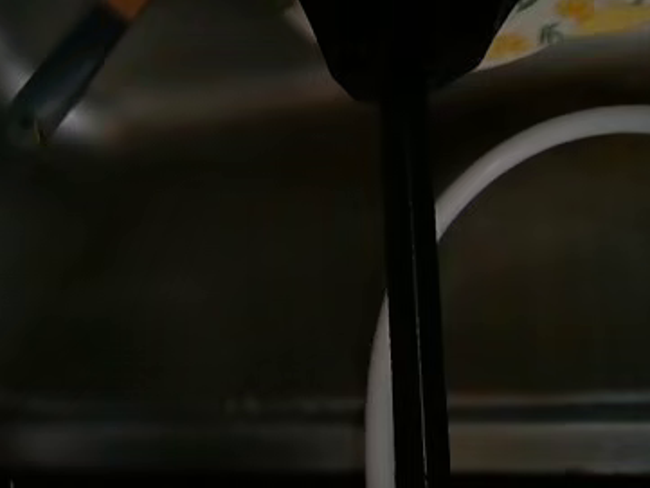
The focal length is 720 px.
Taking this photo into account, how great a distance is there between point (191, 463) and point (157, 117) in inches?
7.15

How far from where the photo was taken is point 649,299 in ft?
0.772

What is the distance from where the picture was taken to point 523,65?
12.13 inches

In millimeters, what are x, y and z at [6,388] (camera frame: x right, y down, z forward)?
(-132, 59, 303)

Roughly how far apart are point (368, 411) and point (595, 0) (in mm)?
183

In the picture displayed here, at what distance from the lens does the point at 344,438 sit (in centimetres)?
24.9

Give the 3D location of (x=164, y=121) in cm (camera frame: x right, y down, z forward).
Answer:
(-8.4, -6.4, 36.9)

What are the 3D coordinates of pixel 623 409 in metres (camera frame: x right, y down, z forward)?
(0.090, 0.050, 0.218)

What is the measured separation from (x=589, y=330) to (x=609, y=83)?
4.60 inches

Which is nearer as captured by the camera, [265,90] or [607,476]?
[607,476]

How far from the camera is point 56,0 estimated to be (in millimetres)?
339

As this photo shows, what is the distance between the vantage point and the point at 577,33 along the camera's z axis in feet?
0.958

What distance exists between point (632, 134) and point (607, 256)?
0.053 meters

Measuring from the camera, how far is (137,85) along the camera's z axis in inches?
14.19

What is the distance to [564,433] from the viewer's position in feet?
0.716

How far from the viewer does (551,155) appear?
279mm

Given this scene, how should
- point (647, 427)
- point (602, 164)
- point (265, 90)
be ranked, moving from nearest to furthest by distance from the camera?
point (647, 427) < point (602, 164) < point (265, 90)

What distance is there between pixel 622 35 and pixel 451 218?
114 mm

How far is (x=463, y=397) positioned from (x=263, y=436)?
0.239ft

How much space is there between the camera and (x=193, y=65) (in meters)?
0.344

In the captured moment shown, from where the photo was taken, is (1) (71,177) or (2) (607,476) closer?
(2) (607,476)

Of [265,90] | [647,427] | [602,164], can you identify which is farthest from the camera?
[265,90]
